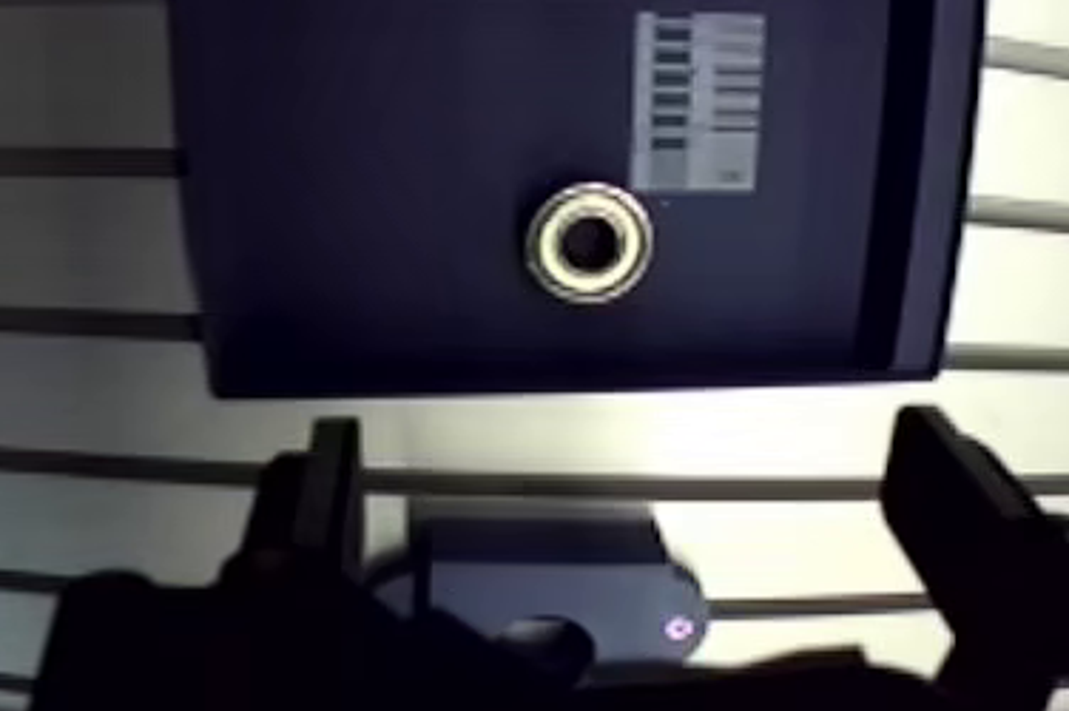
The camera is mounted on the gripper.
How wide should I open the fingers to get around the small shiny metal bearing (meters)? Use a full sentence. The breadth of the small shiny metal bearing is about 0.034 meters.
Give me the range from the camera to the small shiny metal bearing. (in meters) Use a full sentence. The distance between the lens and the small shiny metal bearing is 0.300 meters.
